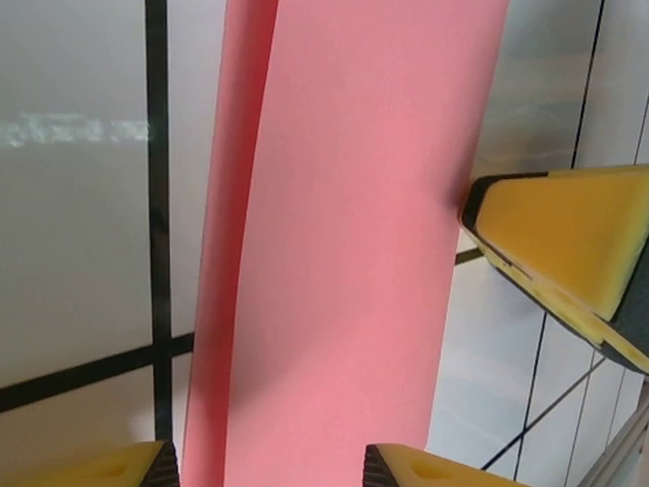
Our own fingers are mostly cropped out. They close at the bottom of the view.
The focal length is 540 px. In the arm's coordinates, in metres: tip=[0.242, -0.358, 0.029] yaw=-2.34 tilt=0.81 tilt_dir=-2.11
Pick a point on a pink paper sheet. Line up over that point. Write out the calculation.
Pink paper sheet: pixel (389, 23)
Where the gripper would land: (201, 423)
Error right in the picture ≈ 0.054 m
Error up in the picture ≈ 0.078 m
Picture right, in the arm's axes = (cos(yaw), sin(yaw)) = (cos(-2.34), sin(-2.34)) = (-0.696, -0.718)
Picture up, in the arm's axes = (-sin(yaw), cos(yaw)) = (0.718, -0.696)
Move = error right · picture right + error up · picture up = 0.054 · (-0.696, -0.718) + 0.078 · (0.718, -0.696) = (0.018, -0.093) m
Target = tip + move = (0.242, -0.358) + (0.018, -0.093) = (0.260, -0.451) m
Distance to move = √(0.018² + (-0.093)²) = 0.095 m
Lined up to begin with (within 0.02 m)? 0.095 ≥ 0.02, so no
